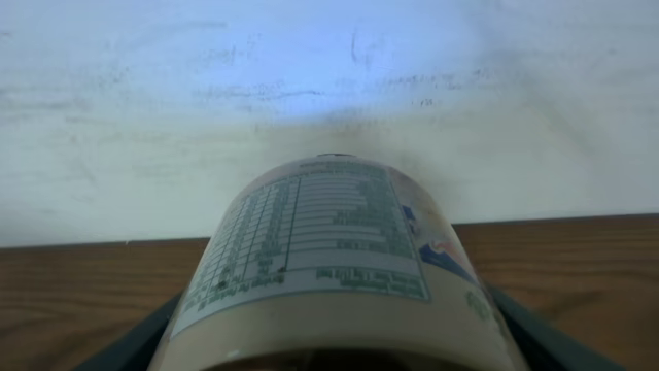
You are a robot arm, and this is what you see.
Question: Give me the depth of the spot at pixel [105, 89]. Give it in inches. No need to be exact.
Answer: 7 inches

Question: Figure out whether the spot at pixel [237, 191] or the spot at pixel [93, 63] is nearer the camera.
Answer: the spot at pixel [93, 63]

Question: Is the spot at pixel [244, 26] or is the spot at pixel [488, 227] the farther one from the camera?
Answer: the spot at pixel [488, 227]

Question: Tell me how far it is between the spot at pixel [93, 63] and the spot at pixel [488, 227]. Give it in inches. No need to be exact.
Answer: 12 inches

